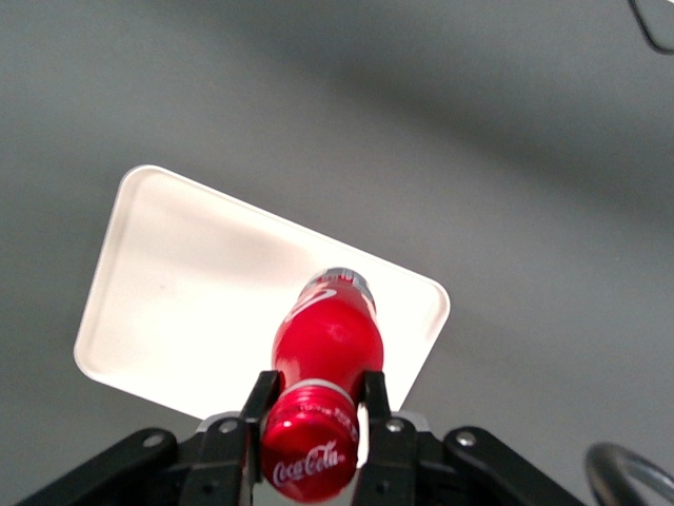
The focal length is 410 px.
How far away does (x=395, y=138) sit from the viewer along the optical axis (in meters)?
0.424

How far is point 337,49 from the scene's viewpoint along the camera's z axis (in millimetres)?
403

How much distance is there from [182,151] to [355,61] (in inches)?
7.91

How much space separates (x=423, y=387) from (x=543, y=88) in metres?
0.360

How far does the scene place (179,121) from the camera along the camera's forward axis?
1.370ft

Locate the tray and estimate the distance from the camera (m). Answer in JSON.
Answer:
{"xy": [190, 295], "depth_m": 0.461}

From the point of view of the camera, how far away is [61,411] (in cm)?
49.5

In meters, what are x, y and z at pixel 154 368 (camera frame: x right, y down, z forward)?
(-0.224, 0.137, 0.482)

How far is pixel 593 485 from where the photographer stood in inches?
19.99

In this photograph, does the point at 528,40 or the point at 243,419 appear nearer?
the point at 243,419

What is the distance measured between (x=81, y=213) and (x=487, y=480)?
18.93 inches

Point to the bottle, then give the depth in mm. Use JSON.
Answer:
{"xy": [326, 343], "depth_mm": 152}

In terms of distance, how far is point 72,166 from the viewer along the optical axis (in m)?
0.426

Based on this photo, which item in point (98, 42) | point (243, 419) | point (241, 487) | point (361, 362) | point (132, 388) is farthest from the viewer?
point (132, 388)

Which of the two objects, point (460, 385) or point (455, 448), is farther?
point (460, 385)

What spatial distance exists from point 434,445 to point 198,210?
391 millimetres

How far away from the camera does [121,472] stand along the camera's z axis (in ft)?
0.302

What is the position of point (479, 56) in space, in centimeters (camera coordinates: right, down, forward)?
(13.9, -19.9, 40.7)

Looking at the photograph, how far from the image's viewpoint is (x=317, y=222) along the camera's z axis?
444 millimetres
